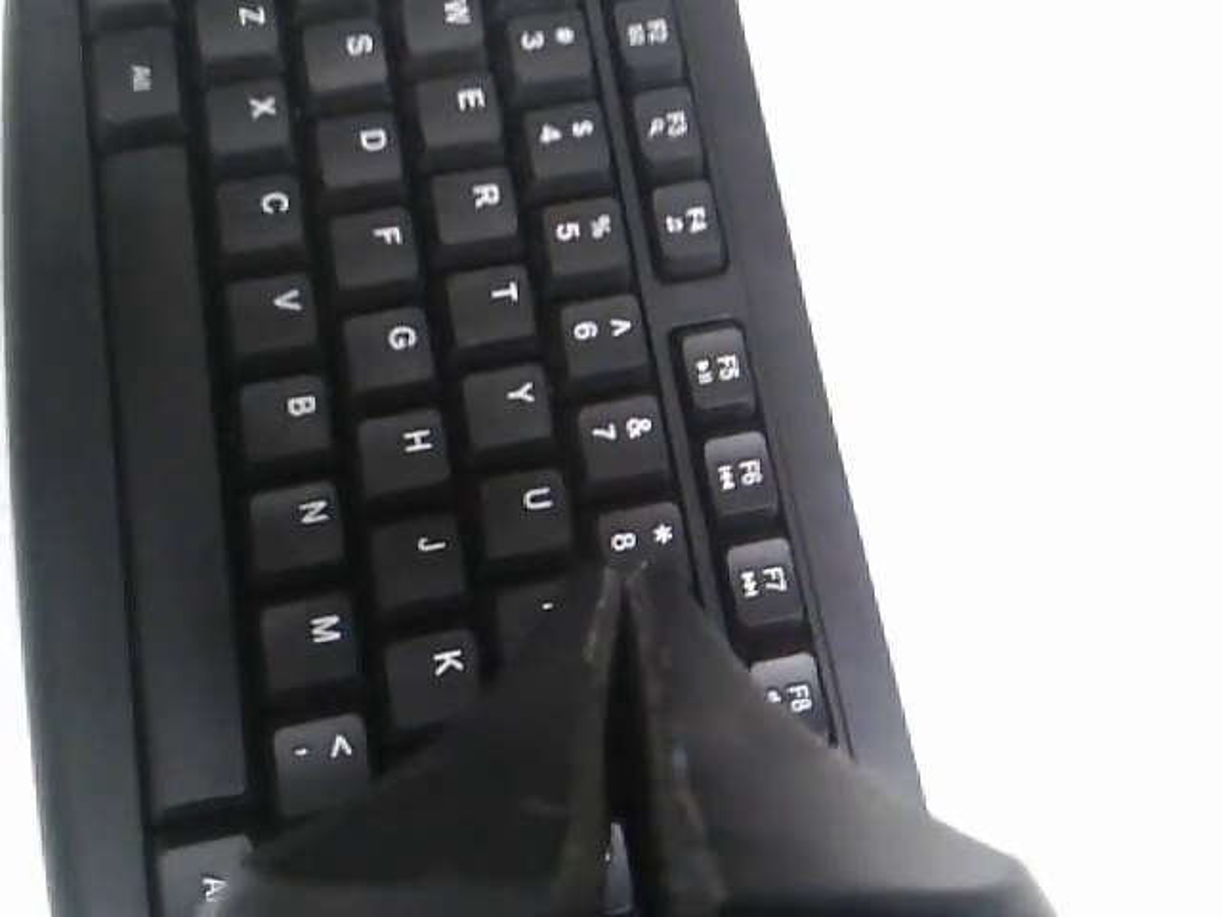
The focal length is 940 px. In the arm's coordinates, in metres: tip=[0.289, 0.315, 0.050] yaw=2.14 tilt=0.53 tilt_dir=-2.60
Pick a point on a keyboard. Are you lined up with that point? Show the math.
Keyboard: at (382, 344)
Going straight down, the gripper lands at: (609, 664)
Error right in the picture ≈ -0.040 m
Error up in the picture ≈ 0.054 m
Picture right, in the arm's axes = (cos(yaw), sin(yaw)) = (cos(2.14), sin(2.14)) = (-0.539, 0.842)
Picture up, in the arm's axes = (-sin(yaw), cos(yaw)) = (-0.842, -0.539)
Move = error right × picture right + error up × picture up = -0.040 × (-0.539, 0.842) + 0.054 × (-0.842, -0.539) = (-0.024, -0.063) m
New position = tip + move = (0.289, 0.315) + (-0.024, -0.063) = (0.265, 0.252) m
Length of the move = √((-0.024)² + (-0.063)²) = 0.067 m
Lined up (within 0.02 m)? 0.067 ≥ 0.02, so no
